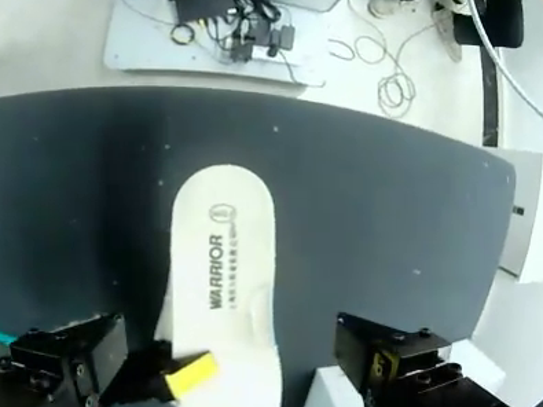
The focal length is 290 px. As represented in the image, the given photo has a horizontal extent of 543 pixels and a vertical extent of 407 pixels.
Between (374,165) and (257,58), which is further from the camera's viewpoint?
(257,58)

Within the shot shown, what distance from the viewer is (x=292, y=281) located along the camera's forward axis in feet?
1.203

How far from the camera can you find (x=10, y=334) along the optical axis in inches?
11.70

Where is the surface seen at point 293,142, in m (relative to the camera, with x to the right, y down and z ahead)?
(0.027, -0.071, 0.334)

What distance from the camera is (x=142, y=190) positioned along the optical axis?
0.309 m

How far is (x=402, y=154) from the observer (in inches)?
14.42

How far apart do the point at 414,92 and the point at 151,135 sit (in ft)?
4.105

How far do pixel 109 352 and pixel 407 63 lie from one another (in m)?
1.441

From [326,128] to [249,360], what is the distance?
26.5 centimetres

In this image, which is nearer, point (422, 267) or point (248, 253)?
point (248, 253)

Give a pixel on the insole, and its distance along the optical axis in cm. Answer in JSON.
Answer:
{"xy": [223, 294], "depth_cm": 18.3}

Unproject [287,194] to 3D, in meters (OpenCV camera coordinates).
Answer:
(0.020, -0.011, 0.344)

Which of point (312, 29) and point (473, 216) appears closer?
point (473, 216)

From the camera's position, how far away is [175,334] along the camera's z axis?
0.577ft

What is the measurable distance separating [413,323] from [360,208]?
9.67 inches

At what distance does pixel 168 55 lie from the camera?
85.2 centimetres

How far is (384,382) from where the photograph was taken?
0.067 metres

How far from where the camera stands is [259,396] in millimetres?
198
